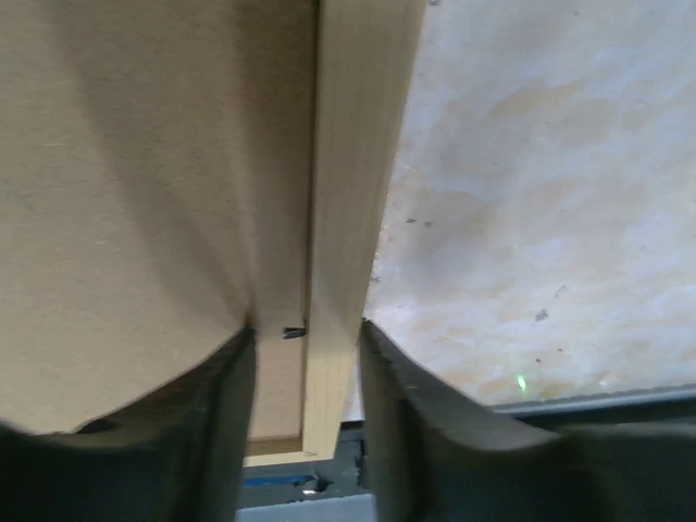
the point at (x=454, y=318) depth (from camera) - 17.2 cm
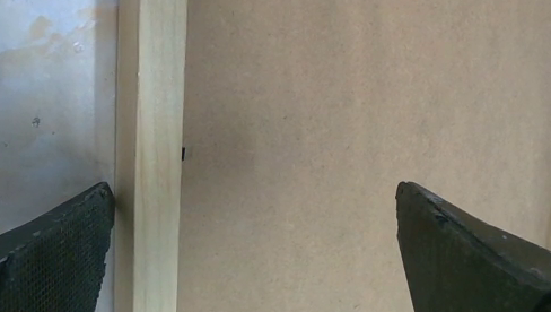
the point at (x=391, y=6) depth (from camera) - 21.1 cm
